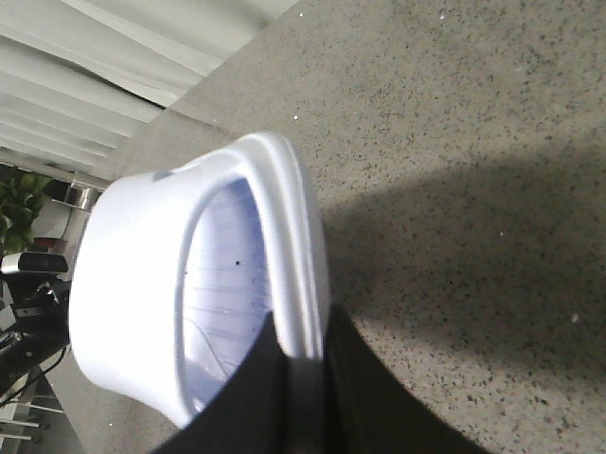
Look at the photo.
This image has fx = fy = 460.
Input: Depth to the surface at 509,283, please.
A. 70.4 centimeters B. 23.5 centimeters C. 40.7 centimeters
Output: B
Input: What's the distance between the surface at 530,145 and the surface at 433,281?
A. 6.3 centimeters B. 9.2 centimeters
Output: B
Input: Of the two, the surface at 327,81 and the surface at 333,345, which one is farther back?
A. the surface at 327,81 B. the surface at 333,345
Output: A
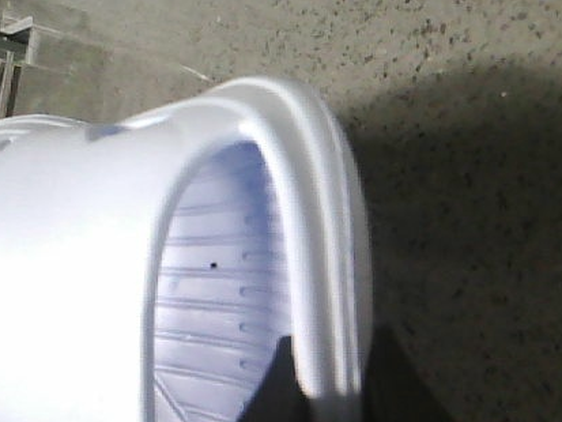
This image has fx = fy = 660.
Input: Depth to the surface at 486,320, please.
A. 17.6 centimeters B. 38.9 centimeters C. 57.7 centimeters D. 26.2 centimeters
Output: A
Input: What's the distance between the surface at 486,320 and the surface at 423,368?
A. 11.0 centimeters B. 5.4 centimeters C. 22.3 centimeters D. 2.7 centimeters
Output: D
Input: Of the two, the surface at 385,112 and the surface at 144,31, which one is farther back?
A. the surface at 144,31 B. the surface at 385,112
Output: A
